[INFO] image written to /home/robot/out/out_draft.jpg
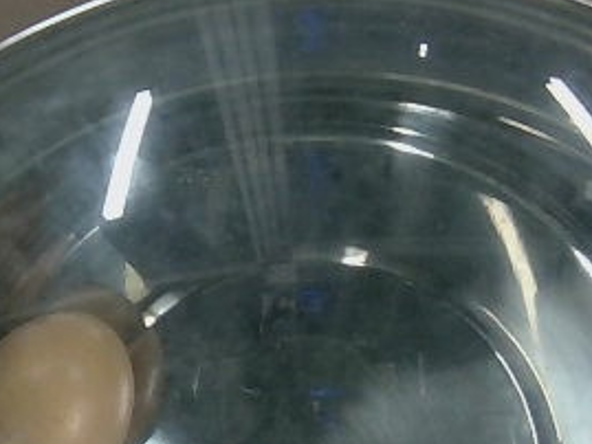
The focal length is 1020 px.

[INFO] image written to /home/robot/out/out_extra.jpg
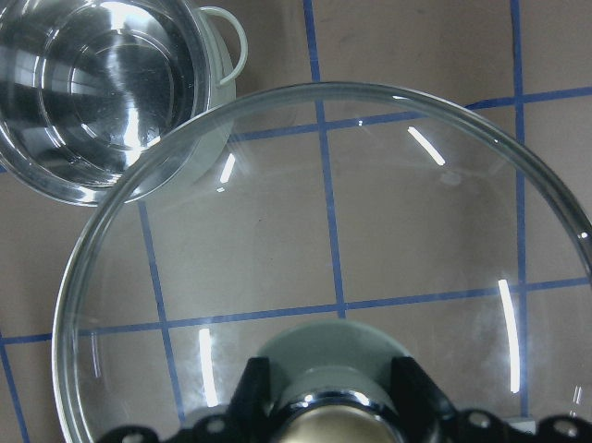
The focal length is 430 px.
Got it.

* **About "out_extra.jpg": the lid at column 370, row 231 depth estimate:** 54.7 centimeters
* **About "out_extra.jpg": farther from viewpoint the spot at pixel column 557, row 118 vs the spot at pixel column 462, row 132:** the spot at pixel column 557, row 118
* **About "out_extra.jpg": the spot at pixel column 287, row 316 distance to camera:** 56.7 centimeters
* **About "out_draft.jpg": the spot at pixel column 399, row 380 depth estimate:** 27.7 centimeters
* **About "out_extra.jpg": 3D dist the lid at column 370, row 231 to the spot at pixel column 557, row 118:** 26.1 centimeters
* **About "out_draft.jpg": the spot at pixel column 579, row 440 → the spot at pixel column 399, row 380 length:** 4.9 centimeters
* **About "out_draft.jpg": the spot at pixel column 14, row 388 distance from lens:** 24.3 centimeters
